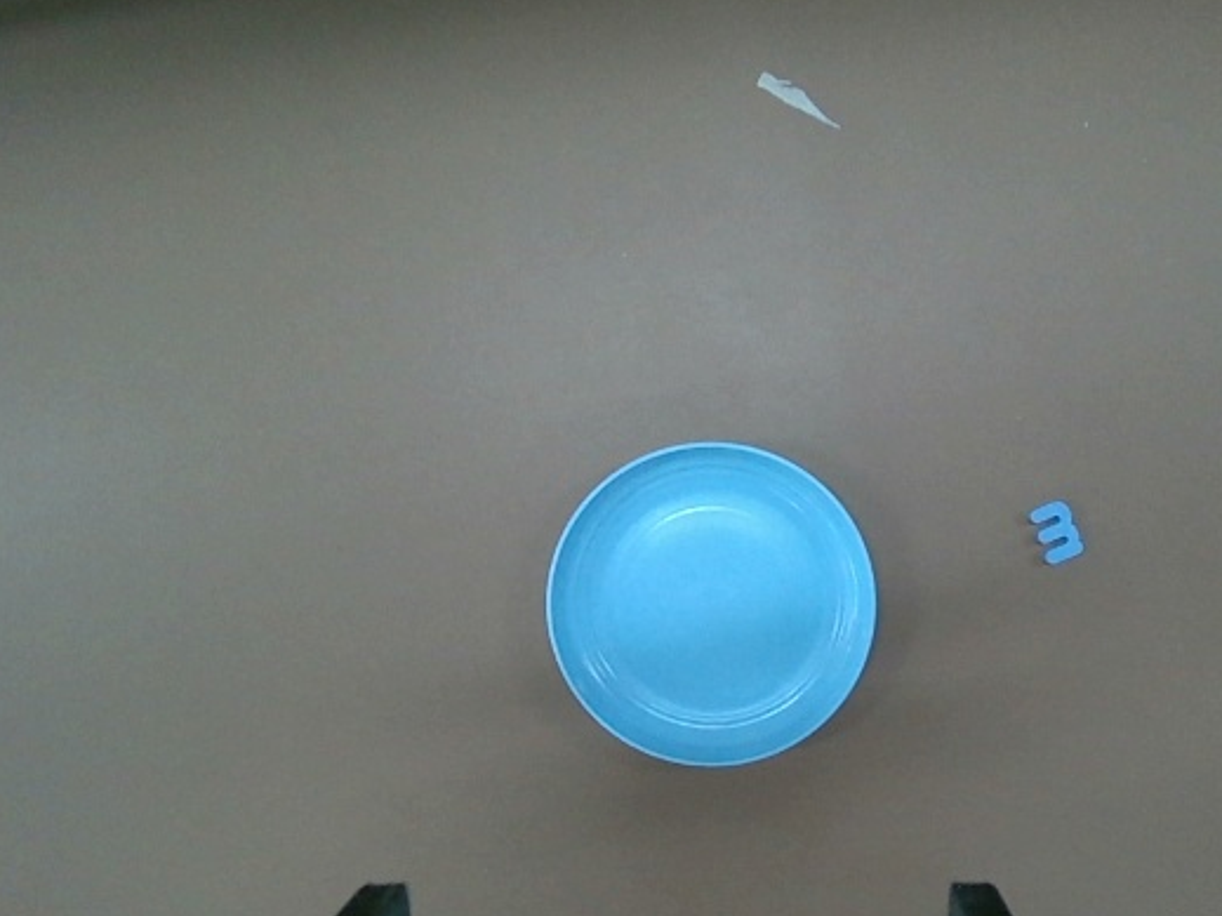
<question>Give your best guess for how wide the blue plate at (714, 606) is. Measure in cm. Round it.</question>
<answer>20 cm.</answer>
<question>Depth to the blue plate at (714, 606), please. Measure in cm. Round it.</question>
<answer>57 cm.</answer>
